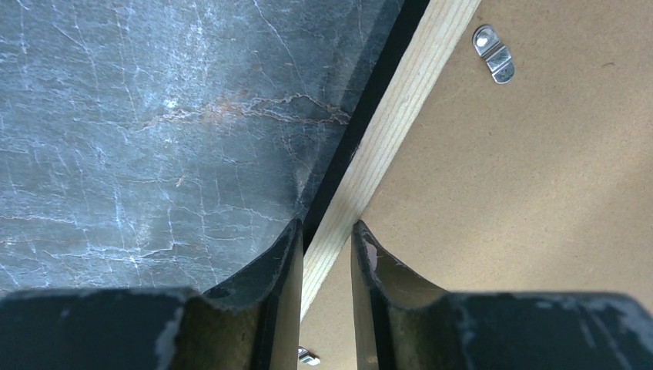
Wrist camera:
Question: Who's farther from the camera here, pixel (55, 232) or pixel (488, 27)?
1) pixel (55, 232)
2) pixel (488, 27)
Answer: 1

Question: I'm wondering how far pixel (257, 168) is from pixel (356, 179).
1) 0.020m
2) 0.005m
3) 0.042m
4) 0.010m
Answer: 3

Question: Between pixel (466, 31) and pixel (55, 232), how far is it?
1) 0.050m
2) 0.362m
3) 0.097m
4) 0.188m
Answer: 4

